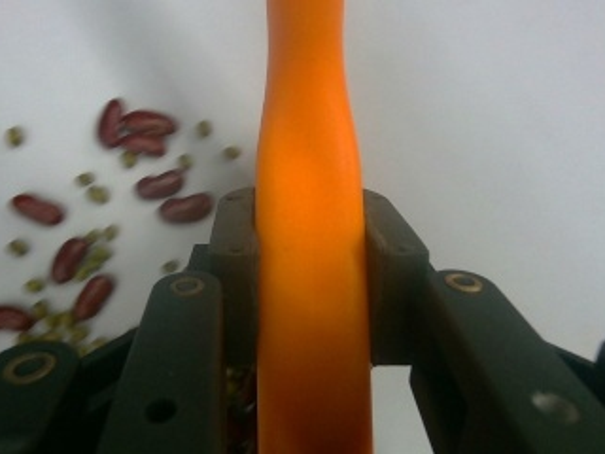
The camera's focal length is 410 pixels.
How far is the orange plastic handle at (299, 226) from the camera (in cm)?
8.0
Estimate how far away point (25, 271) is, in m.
0.127
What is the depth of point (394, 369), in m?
0.151
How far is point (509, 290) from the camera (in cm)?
16.5
